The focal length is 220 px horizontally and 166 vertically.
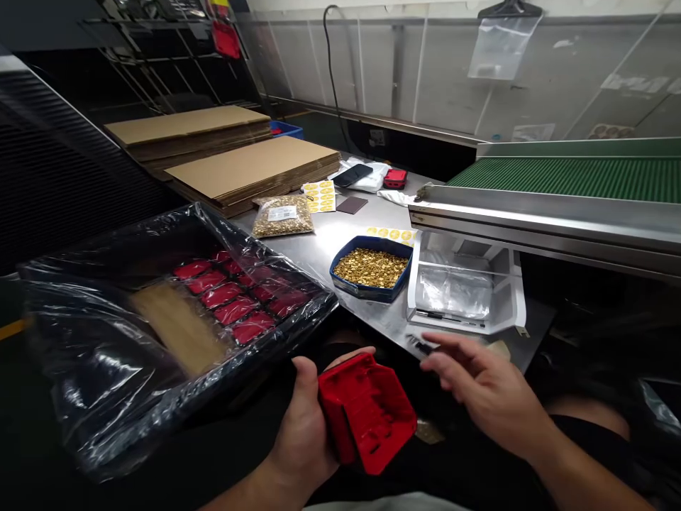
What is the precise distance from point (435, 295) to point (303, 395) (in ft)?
1.111

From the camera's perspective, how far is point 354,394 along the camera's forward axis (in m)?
0.248

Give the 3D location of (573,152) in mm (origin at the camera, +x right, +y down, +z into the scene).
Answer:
(605, -357, 471)

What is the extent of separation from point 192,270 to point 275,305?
306 millimetres

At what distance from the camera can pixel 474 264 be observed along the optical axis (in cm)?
48.4

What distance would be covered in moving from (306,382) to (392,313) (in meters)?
0.287

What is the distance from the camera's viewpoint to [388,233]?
62.1 cm

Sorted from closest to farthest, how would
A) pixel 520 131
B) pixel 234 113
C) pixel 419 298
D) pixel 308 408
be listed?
pixel 308 408, pixel 419 298, pixel 520 131, pixel 234 113

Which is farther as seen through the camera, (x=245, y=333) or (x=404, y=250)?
(x=245, y=333)

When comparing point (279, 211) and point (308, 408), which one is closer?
point (308, 408)

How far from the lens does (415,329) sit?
421mm

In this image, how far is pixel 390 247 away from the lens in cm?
52.4

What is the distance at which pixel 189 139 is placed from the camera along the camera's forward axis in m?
0.910

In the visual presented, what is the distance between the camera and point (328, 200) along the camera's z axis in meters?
0.753

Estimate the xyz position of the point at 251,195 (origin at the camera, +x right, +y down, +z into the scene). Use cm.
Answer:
(-27.1, -25.3, 75.5)

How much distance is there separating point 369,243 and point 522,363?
1.435 feet

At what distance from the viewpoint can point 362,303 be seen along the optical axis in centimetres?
48.9

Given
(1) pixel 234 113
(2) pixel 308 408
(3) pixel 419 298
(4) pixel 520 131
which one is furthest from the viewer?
(1) pixel 234 113

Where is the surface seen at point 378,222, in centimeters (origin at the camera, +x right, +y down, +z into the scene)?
(12.0, -13.5, 66.0)

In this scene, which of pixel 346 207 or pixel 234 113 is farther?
pixel 234 113

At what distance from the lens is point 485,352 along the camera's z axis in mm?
199

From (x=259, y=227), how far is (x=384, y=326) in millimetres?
487

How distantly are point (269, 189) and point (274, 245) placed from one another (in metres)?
0.271
